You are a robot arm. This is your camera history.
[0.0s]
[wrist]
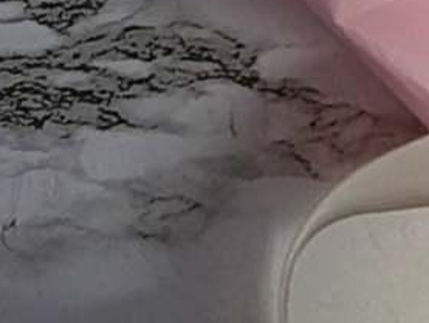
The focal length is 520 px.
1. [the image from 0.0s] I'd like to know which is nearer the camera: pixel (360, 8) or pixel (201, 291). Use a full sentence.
Checking pixel (360, 8) against pixel (201, 291), the one with less depth is pixel (360, 8).
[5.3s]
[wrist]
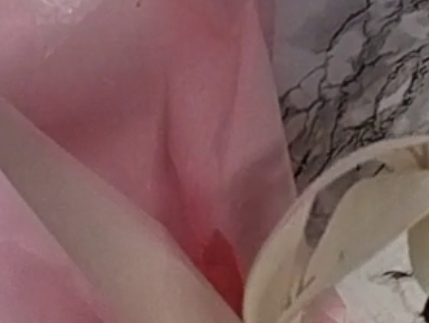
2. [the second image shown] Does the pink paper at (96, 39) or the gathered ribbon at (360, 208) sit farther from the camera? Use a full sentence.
Of the two, the pink paper at (96, 39) and the gathered ribbon at (360, 208), the farther is the pink paper.
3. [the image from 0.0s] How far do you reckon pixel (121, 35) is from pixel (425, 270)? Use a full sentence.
Pixel (425, 270) lies at a distance from pixel (121, 35) of about 8.4 centimetres.
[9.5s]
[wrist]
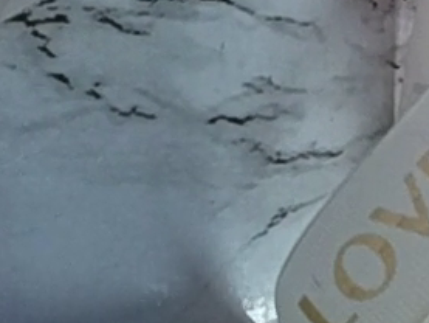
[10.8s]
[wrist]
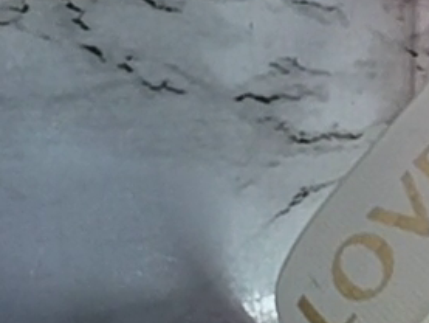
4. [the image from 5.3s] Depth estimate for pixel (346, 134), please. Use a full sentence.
Relative to the camera, pixel (346, 134) sits at a depth of 21.3 centimetres.
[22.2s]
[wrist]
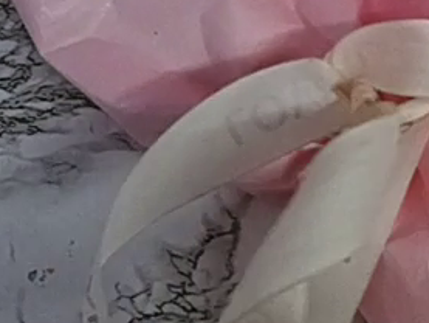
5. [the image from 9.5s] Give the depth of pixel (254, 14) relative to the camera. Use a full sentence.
The estimated depth of pixel (254, 14) from the camera is 9.3 centimetres.
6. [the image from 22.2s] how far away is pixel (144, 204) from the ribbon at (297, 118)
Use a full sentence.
Measured point to point, the ribbon at (297, 118) and pixel (144, 204) are 5.5 centimetres apart.
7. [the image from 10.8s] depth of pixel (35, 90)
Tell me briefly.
The camera sees pixel (35, 90) at a depth of 7.7 centimetres.
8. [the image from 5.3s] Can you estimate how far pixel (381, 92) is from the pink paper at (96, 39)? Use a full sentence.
Taking depth into account, the pink paper at (96, 39) and pixel (381, 92) are 12.3 centimetres apart.
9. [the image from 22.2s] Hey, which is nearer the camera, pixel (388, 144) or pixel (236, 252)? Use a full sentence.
Measured from the camera, the closer of pixel (388, 144) and pixel (236, 252) is pixel (388, 144).
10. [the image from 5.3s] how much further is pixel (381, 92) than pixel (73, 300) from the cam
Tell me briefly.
Depth-wise, pixel (381, 92) exceeds pixel (73, 300) by 6.3 centimetres.
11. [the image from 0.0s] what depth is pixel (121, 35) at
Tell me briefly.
Pixel (121, 35) has a depth from the camera of 11.0 centimetres.
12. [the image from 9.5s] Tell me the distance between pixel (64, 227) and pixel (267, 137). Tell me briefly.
Pixel (64, 227) and pixel (267, 137) sit about 4.0 centimetres from each other.
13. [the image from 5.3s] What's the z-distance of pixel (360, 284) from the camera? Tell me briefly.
Pixel (360, 284) has a depth from the camera of 18.2 centimetres.
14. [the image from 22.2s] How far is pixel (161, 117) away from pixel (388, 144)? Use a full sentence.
Pixel (388, 144) lies at a distance from pixel (161, 117) of about 8.6 centimetres.
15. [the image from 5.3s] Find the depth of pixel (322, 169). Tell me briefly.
Pixel (322, 169) lies at roughly 20.8 centimetres from the camera.
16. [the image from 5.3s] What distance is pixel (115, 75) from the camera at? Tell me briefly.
The camera's distance to pixel (115, 75) comes out to 20.5 centimetres.
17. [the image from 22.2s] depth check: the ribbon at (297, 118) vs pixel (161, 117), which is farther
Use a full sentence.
In terms of distance to the camera, between the ribbon at (297, 118) and pixel (161, 117) the larger belongs to pixel (161, 117).
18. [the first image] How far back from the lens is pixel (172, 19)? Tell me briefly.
Measured from the camera, pixel (172, 19) is 11.1 centimetres away.
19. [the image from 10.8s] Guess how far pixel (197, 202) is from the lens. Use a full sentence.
From the look of it, pixel (197, 202) is 9.0 centimetres from the camera.
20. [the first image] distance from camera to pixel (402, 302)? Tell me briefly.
Pixel (402, 302) appears at a camera distance of 10.6 centimetres.
